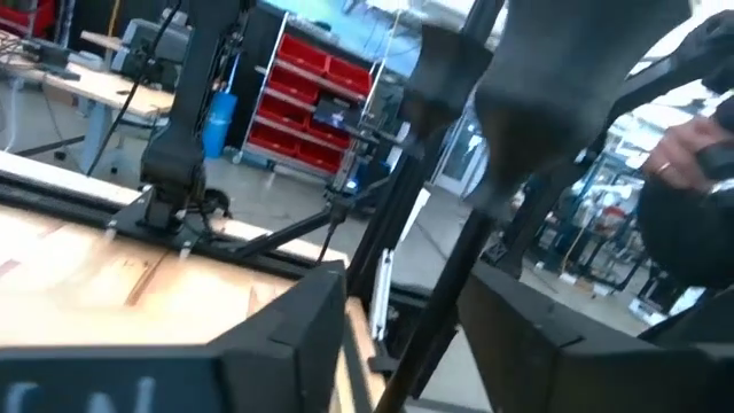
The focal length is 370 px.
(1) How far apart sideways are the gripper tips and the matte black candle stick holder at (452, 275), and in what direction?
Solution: Right 0.012m
